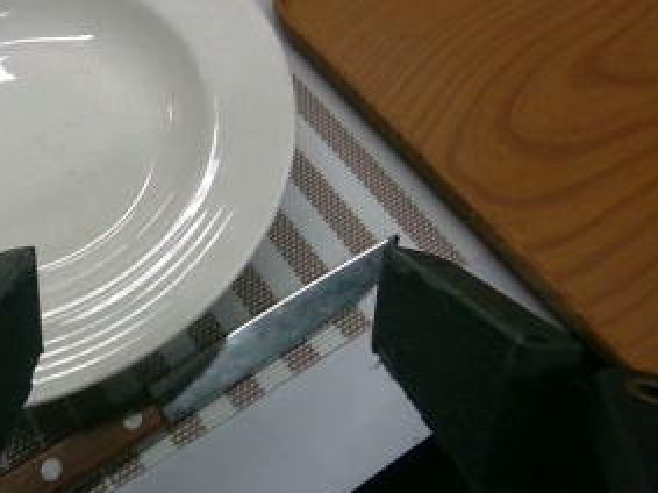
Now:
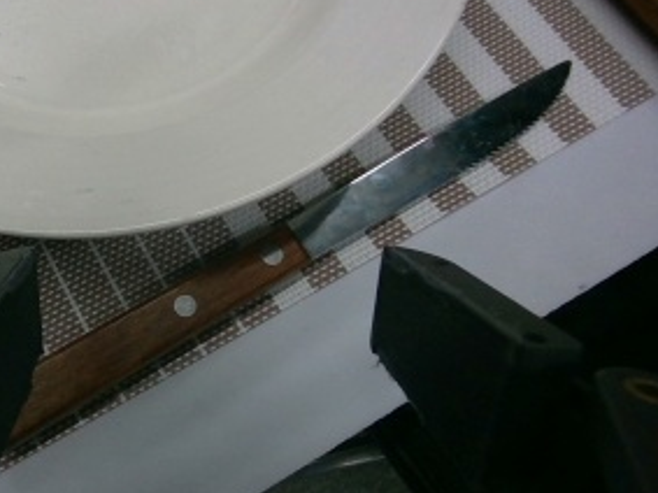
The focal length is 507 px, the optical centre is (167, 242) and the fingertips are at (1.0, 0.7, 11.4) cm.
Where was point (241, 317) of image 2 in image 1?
[110, 475]
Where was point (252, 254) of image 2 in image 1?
[115, 419]
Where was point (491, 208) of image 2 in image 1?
[335, 366]
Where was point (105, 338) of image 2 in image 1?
out of view
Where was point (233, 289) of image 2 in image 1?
[96, 452]
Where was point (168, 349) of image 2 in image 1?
out of view
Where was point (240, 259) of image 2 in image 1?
[105, 423]
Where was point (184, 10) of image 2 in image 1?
[73, 196]
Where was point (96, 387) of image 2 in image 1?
out of view
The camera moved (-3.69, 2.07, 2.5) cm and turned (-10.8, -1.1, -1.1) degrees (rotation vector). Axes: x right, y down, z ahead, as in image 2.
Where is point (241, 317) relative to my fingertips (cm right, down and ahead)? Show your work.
In image 1: (110, 475)
Lens distortion: small
Corrected for the turn = (110, 475) rotated by (10.8, 1.1, 1.1) degrees = (120, 366)
Shift in x = 120 - 241 = -121 px
Pixels from centre = 120 - 167 = -47 px
Depth = (focal length * move right - pixels from centre * move ahead) / shift = (507 * (-3.69) - (-47) * 2.5) / (-121) = (-1870.83 - (-117.5)) / (-121) = -1753.33 / (-121) = 14.5 cm
Right of the camera = (x - centre x) * depth / focal length = (241 - 167) * 14.5 / 507 = 2.1 cm
Down from the camera = (y - centre y) * depth / focal length = (317 - 242) * 14.5 / 507 = 2.1 cm
Offset = (right, down, depth) - fingertips = (2.1, 2.1, 14.5) - (1.0, 0.7, 11.4) = (1.1, 1.4, 3.1) cm
Would the fingertips close on that exact spot? no
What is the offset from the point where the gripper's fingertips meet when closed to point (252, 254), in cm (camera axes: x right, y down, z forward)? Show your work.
In image 1: (115, 419)
Lens distortion: small
Corrected for the turn = (115, 419) rotated by (10.8, 1.1, 1.1) degrees = (125, 316)
Shift in x = 125 - 252 = -127 px
Pixels from centre = 125 - 167 = -42 px
Depth = (focal length * move right - pixels from centre * move ahead) / shift = (507 * (-3.69) - (-42) * 2.5) / (-127) = (-1870.83 - (-105)) / (-127) = -1765.83 / (-127) = 13.9 cm
Right of the camera = (x - centre x) * depth / focal length = (252 - 167) * 13.9 / 507 = 2.3 cm
Down from the camera = (y - centre y) * depth / focal length = (254 - 242) * 13.9 / 507 = 0.3 cm
Offset = (right, down, depth) - fingertips = (2.3, 0.3, 13.9) - (1.0, 0.7, 11.4) = (1.3, -0.4, 2.5) cm
Would the fingertips close on that exact spot? no
